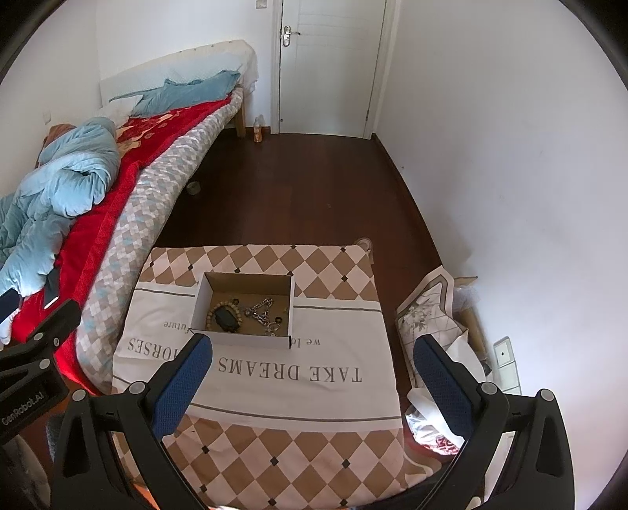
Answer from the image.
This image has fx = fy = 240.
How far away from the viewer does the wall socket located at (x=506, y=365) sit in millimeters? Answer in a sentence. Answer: Its depth is about 572 mm.
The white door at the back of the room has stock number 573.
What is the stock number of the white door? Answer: The white door's stock number is 573.
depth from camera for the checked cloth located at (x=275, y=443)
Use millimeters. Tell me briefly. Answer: 327 mm.
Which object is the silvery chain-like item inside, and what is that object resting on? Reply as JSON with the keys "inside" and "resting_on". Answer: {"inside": "open box", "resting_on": "cloth with a diamond pattern"}
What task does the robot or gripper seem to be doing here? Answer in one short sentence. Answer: It seems to be handling or sorting small accessories in an open box.
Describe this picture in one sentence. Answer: Two black gripper arms with blue pads reach into a bedroom with a dark floor, a bed along the left wall and a closed white door at the back.
